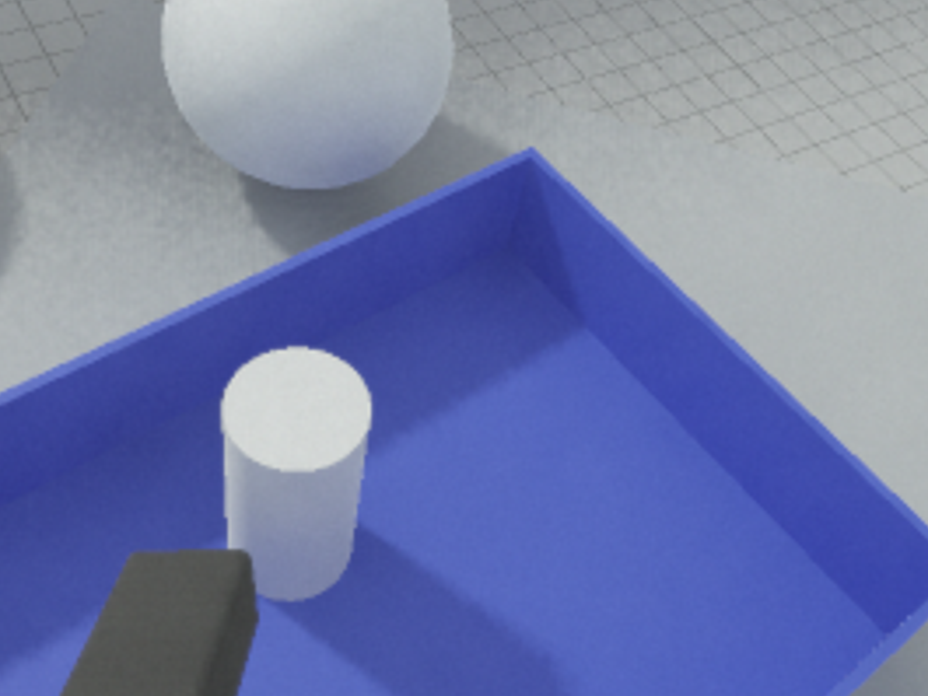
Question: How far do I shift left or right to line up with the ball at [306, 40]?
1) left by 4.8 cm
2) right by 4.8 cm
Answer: 1) left by 4.8 cm

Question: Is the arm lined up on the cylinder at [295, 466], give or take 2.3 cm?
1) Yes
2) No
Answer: 2) No

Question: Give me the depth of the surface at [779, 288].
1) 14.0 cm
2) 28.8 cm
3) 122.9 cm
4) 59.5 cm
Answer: 2) 28.8 cm

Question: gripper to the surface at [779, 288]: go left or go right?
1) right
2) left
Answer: 1) right

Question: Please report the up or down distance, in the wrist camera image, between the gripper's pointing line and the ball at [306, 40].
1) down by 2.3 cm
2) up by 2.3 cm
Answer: 2) up by 2.3 cm

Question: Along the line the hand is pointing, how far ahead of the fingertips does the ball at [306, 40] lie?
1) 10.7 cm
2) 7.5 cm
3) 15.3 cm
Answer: 3) 15.3 cm

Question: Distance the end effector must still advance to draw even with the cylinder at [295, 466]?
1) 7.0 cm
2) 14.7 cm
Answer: 1) 7.0 cm

